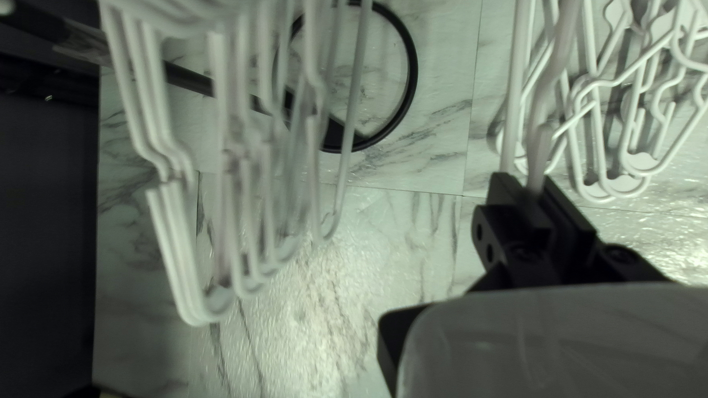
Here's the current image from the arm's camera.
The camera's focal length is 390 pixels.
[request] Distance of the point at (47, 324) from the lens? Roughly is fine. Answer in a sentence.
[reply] The camera is 59 centimetres from the point at (47, 324).
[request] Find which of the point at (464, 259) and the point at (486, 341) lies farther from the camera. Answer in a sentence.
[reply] The point at (464, 259) is more distant.
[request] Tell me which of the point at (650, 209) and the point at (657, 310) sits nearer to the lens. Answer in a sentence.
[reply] It's the point at (657, 310).
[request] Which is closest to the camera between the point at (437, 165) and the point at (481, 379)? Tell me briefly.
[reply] The point at (481, 379), I think.
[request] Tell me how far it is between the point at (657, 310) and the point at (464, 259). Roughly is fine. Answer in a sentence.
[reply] That's roughly 33 centimetres.
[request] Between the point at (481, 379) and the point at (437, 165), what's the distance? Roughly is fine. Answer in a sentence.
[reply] My estimate is 35 centimetres.
